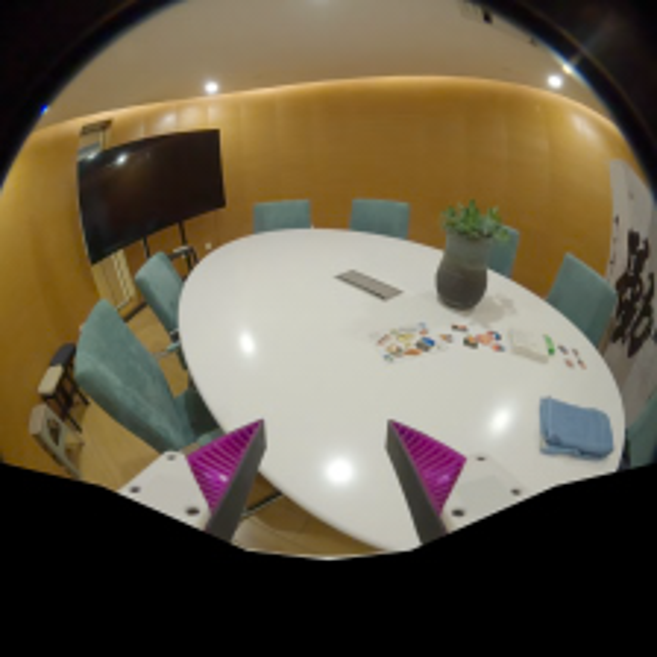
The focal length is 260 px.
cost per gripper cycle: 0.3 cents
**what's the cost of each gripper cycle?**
0.3 cents

**For my depth test, please say which of the white counter at (309, 368) and point (420, 268) is the farther object.**
Point (420, 268)

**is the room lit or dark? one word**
lit

**In this image, which is closer: point (203, 171) or the dark screen at (148, 186)?**
The dark screen at (148, 186)

**hey which is further back, the plant pot at (464, 271) or point (344, 285)**
Point (344, 285)

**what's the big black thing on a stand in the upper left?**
a tv screen

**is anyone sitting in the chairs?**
no, they're empty

**Could you estimate how far point (335, 277) is from the camera? Give it in cm. No need to be exact.**
115cm

